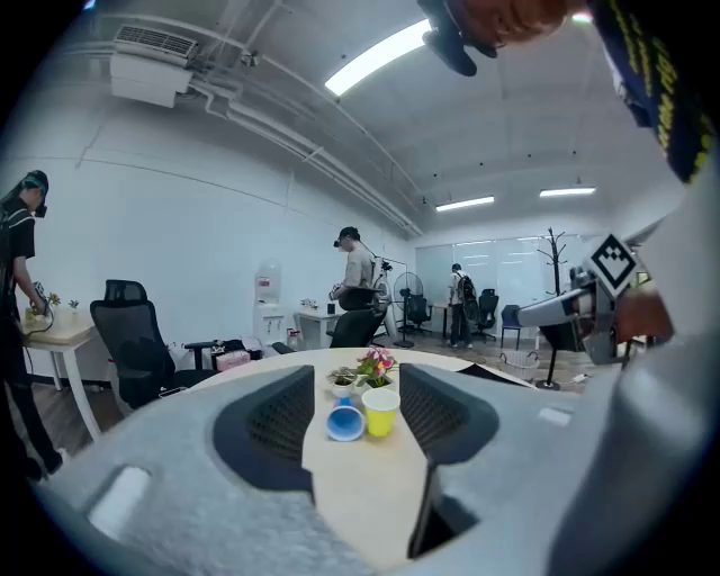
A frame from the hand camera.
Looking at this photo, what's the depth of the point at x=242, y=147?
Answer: About 154.2 cm
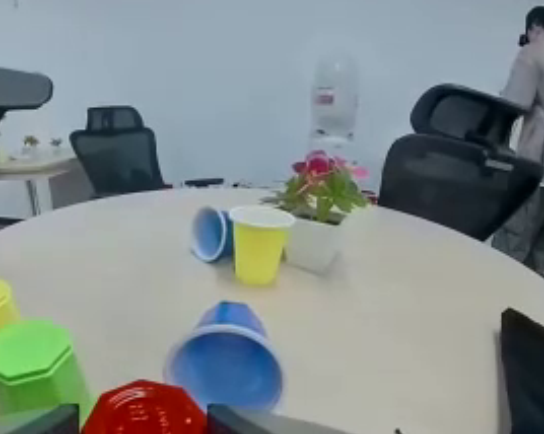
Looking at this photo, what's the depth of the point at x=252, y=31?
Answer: About 197.4 cm
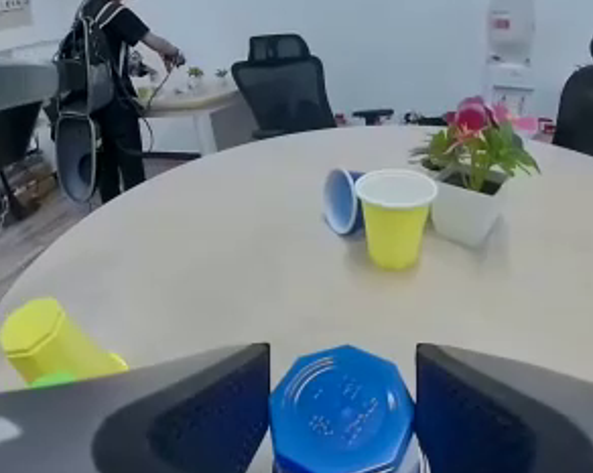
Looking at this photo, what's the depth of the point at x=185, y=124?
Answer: About 274.1 cm
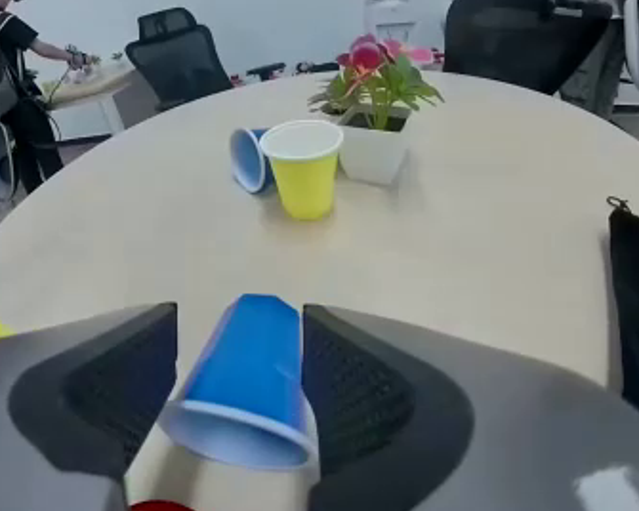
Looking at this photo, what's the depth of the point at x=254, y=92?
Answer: About 57.3 cm
